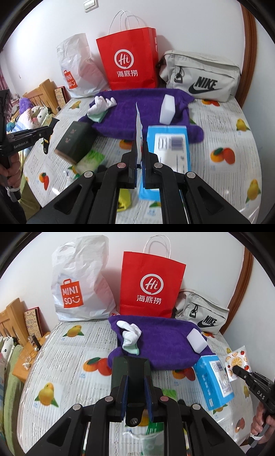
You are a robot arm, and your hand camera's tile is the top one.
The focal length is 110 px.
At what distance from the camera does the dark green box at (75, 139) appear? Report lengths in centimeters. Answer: Roughly 23.1 cm.
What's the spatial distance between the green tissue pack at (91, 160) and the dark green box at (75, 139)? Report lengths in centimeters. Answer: Roughly 6.7 cm.
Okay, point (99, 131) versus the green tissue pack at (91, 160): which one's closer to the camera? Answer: The green tissue pack at (91, 160).
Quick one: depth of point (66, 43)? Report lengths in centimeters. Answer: Roughly 28.5 cm.
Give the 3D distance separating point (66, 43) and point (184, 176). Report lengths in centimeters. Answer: Roughly 53.9 cm.
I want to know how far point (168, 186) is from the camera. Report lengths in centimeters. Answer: Roughly 5.2 cm.
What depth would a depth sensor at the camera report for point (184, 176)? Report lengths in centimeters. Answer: Roughly 6.5 cm.
